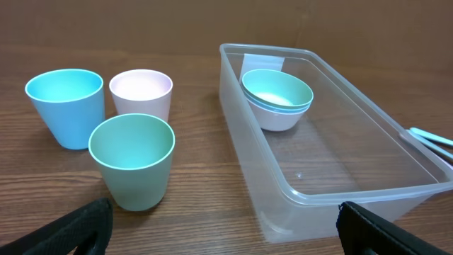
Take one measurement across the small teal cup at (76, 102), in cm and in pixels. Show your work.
Actual span ≈ 7.5 cm
Edges: (45, 122), (102, 86)
Span in pixels = √((102 - 45)² + (122 - 86)²) = 67 px
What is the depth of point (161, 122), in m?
0.239
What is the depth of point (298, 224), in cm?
21.1
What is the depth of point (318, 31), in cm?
61.6
